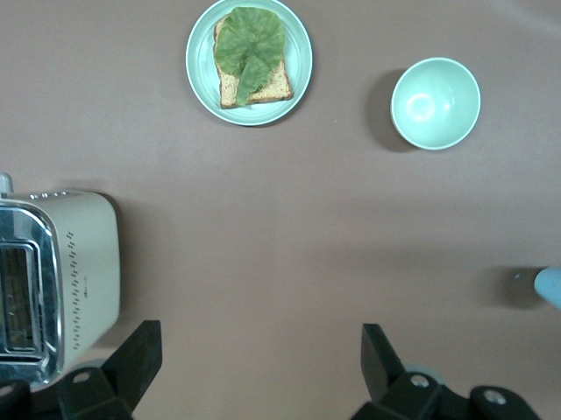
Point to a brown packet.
Not in frame.
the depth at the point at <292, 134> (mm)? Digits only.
568
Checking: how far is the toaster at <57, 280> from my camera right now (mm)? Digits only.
426
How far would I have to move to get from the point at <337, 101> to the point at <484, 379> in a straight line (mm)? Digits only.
575
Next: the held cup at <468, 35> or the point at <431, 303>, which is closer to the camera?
Not visible.
